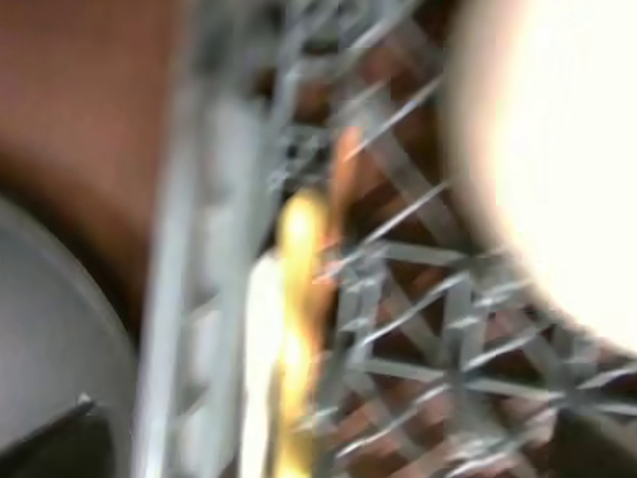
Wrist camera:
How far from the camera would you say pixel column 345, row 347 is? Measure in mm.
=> 256 millimetres.
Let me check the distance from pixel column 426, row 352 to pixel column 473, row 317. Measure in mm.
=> 28 millimetres.
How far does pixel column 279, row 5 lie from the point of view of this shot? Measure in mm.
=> 242 millimetres.
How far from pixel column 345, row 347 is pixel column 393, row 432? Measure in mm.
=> 49 millimetres.
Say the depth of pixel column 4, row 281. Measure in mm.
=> 294 millimetres.
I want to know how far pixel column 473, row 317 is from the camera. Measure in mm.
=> 246 millimetres.
